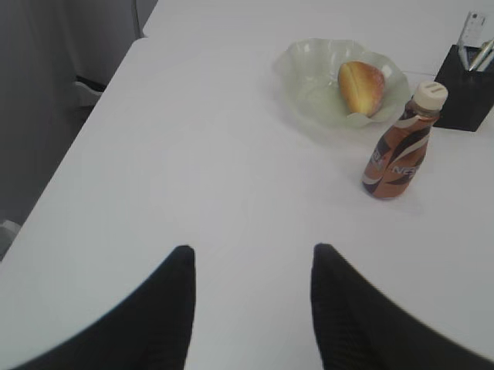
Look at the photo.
Tell me if the bottle is wider than 1.6 in.
a. Yes
b. No
Answer: a
Range to the bottle?
a. 12.4 in
b. 17.5 in
c. 8.8 in
Answer: b
how long is the thing, the bottle
a. 14.3 in
b. 6.5 in
Answer: b
